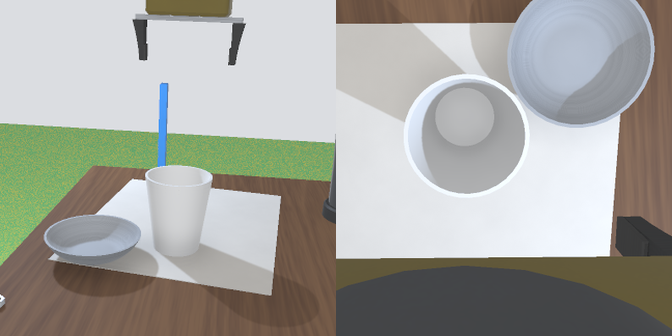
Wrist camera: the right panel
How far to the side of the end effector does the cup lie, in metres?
right: 0.004
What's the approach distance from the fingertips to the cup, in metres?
0.236
